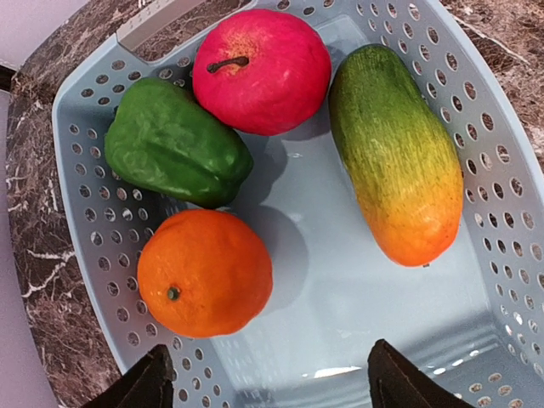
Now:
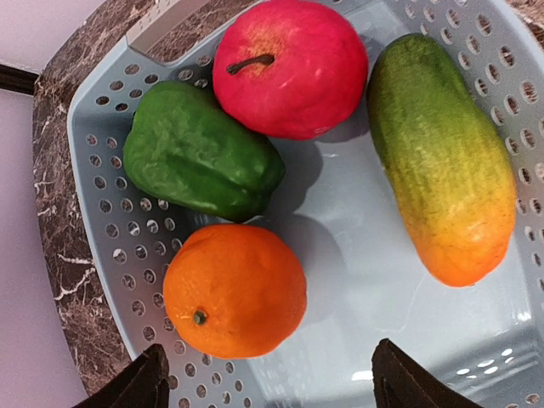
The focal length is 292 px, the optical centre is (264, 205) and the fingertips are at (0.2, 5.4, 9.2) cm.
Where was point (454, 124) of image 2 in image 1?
[404, 119]
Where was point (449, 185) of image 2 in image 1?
[399, 171]
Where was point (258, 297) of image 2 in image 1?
[228, 272]
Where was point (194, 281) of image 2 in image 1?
[168, 259]
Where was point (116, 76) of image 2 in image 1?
[102, 70]
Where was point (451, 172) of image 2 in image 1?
[402, 159]
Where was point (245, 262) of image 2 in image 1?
[217, 240]
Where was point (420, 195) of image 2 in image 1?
[374, 181]
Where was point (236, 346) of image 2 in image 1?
[207, 321]
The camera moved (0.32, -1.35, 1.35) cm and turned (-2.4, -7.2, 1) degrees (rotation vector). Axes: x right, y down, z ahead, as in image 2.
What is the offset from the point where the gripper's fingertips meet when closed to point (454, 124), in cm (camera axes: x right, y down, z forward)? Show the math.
Match in image 1: (404, 119)
Lens distortion: large, but it mostly cancels out here
With the camera's turn undone = (404, 119) rotated by (2.4, 7.2, -1) degrees = (453, 96)
Shift in y = 96 - 124 = -28 px
Pixels from centre = 96 - 205 = -109 px
Depth = (focal length × move down - pixels from centre × move ahead) / shift = (292 × (-1.35) - (-109) × 1.35) / (-28) = (-394.2 - (-147.15)) / (-28) = -247.05 / (-28) = 8.8 cm
Right of the camera ≈ 6.9 cm
Down from the camera ≈ -2.9 cm
From the fingertips = (right, down, depth) - fingertips = (6.9, -2.9, 8.8) - (0.2, 5.4, 9.2) = (6.7, -8.3, -0.4) cm
Between the fingers? no
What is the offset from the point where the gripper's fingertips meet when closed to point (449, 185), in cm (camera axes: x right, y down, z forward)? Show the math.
Match in image 1: (399, 171)
Lens distortion: large, but it mostly cancels out here
With the camera's turn undone = (399, 171) rotated by (2.4, 7.2, -1) degrees = (447, 153)
Shift in y = 153 - 185 = -32 px
Pixels from centre = 153 - 205 = -52 px
Depth = (focal length × move down - pixels from centre × move ahead) / shift = (292 × (-1.35) - (-52) × 1.35) / (-32) = (-394.2 - (-70.2)) / (-32) = -324 / (-32) = 10.1 cm
Right of the camera ≈ 7.4 cm
Down from the camera ≈ -0.8 cm
From the fingertips = (right, down, depth) - fingertips = (7.4, -0.8, 10.1) - (0.2, 5.4, 9.2) = (7.2, -6.2, 0.9) cm
Between the fingers? no
